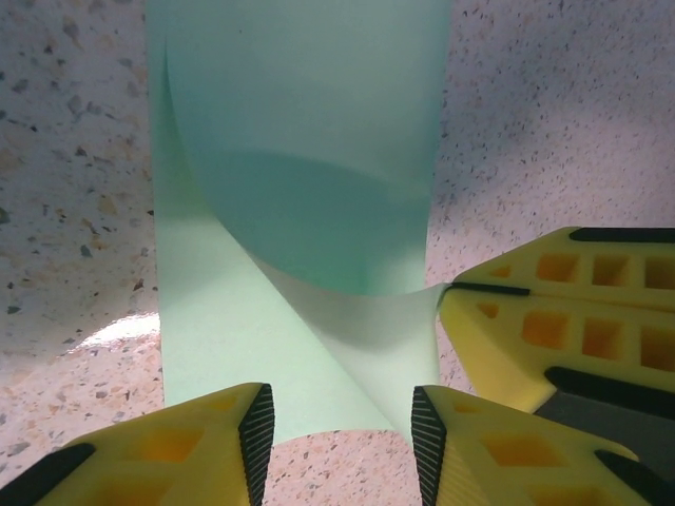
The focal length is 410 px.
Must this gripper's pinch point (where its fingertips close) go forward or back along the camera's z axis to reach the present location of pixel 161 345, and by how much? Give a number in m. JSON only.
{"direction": "forward", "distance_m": 0.022}

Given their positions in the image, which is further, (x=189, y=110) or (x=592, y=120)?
(x=592, y=120)

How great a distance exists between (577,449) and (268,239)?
0.304ft

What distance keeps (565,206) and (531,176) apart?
5.5 cm

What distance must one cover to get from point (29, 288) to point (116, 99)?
47mm

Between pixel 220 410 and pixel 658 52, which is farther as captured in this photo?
pixel 658 52

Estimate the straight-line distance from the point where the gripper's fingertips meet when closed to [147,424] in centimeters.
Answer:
4.2

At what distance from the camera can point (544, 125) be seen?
204mm

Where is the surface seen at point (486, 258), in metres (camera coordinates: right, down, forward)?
(0.077, 0.003, 0.210)

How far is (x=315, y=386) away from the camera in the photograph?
0.16 m

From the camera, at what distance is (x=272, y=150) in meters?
0.12

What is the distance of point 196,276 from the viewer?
0.12m

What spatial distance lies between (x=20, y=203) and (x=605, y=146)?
0.30 m

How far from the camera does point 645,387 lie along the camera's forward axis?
0.268 feet

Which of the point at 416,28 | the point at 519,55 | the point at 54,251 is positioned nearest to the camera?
the point at 54,251

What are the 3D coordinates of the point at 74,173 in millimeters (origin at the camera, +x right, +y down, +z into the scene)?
(-58, -17, 89)

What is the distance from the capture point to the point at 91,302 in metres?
0.10

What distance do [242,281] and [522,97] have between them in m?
0.15

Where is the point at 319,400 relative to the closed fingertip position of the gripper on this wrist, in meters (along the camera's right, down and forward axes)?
(-0.009, 0.025, 0.071)

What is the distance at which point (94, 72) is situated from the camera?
0.282 ft

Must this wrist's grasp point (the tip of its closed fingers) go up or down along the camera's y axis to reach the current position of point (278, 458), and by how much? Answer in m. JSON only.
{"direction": "down", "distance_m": 0.047}

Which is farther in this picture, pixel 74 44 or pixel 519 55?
pixel 519 55

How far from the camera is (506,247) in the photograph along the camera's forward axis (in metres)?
0.22

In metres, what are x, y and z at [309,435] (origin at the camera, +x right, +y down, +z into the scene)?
(-0.011, 0.075, 0.168)

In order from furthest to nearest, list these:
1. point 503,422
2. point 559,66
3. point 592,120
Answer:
point 592,120
point 559,66
point 503,422

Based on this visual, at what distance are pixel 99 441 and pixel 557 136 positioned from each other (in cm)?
23.4

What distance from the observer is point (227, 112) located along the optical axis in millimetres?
106
